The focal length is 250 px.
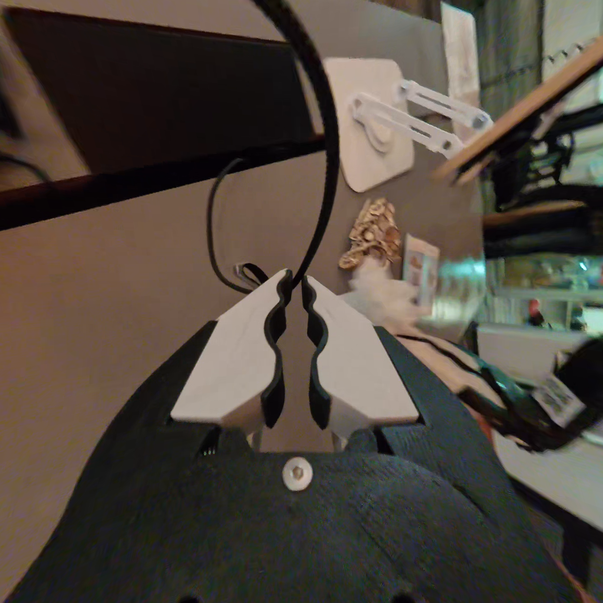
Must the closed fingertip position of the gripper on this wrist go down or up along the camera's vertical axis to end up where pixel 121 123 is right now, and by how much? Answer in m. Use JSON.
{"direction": "up", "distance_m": 0.122}

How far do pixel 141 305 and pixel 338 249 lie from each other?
25.7cm

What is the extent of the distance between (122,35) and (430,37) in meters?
0.60

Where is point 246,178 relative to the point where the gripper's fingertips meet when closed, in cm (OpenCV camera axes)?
(-5.8, -11.5, 11.3)

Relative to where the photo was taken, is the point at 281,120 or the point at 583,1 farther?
the point at 583,1

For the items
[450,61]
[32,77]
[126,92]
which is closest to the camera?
[32,77]

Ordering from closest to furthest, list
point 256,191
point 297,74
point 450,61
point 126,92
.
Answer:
point 126,92 → point 256,191 → point 297,74 → point 450,61

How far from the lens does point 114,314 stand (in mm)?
198

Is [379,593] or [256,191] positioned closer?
[379,593]

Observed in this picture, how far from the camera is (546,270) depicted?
3833 millimetres

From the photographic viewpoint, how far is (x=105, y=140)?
188 millimetres

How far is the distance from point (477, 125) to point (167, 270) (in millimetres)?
451

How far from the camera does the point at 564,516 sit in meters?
0.62

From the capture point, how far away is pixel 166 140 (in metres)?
0.21

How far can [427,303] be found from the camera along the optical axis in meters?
0.59

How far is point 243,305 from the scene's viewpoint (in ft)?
0.35

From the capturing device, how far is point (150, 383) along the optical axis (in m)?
0.07

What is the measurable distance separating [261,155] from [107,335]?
233 millimetres

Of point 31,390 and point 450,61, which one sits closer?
point 31,390

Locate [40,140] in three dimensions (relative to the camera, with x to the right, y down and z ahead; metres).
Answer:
(-0.171, -0.105, 0.166)

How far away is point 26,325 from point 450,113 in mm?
551

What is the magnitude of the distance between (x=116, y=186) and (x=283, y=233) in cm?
16.1

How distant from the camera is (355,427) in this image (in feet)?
0.22

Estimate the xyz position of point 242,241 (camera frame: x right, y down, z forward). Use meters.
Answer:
(-0.062, -0.064, 0.268)

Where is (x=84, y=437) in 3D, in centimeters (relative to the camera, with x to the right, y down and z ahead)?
(-16.3, 10.3, 19.0)

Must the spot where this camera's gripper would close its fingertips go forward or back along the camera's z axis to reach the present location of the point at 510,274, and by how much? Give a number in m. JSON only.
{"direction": "forward", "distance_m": 3.949}

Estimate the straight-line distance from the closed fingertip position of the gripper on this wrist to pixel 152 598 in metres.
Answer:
0.13
